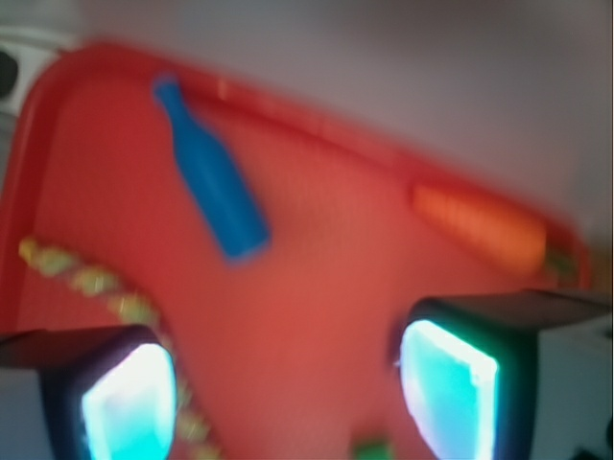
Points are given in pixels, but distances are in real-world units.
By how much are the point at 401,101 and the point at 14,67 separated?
0.247 m

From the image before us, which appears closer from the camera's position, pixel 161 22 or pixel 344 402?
pixel 161 22

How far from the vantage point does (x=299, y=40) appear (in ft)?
0.599

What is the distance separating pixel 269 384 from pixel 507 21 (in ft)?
0.950

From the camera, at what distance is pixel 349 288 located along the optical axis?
20.7cm

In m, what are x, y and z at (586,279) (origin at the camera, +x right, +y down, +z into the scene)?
(0.211, 0.032, 0.207)

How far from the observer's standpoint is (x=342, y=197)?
0.198 metres

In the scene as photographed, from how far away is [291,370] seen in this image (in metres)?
0.215

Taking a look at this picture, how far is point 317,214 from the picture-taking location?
198 mm

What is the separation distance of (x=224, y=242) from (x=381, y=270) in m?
0.102

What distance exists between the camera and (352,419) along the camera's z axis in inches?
8.81

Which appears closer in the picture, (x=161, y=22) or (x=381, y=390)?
(x=161, y=22)

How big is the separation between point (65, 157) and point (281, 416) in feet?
0.731

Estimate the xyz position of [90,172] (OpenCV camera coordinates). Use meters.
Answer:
(-0.123, -0.038, 0.188)

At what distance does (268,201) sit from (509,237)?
150mm

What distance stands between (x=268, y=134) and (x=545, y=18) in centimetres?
20.4

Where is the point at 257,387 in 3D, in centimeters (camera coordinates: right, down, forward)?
(-2.3, 10.6, 21.6)

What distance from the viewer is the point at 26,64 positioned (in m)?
0.182

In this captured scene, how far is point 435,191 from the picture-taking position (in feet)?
0.631

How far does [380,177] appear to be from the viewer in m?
0.197
